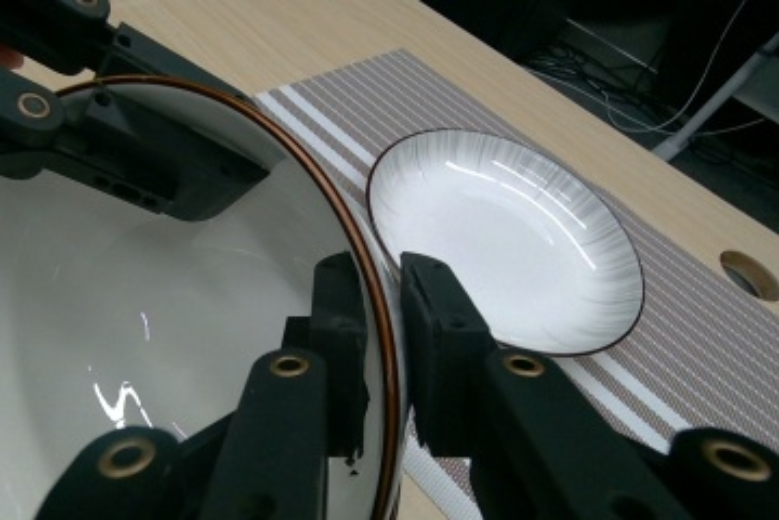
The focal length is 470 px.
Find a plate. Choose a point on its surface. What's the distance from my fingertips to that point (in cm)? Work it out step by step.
Where the fingertips would meet: at (373, 287), depth ≈ 11.2 cm
Plate: at (477, 204), depth ≈ 33.7 cm
Ahead = object depth - fingertip depth = 33.7 - 11.2 = 22.5 cm
Right of the fingertips ≈ 9.2 cm
Down from the fingertips ≈ -4.6 cm
Total distance = √(ahead² + right² + down²) = √(22.5² + 9.2² + (-4.6)²) = 24.7 cm
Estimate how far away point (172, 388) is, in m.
0.135
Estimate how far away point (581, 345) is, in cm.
25.6
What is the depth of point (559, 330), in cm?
27.7
